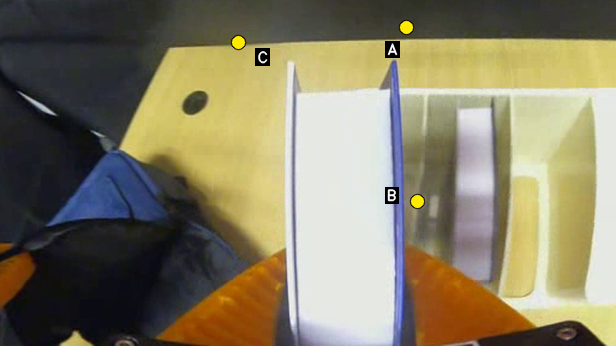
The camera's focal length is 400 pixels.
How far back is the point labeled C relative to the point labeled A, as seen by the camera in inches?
6.4
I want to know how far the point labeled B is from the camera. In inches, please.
18.5
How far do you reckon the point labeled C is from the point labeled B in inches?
18.5
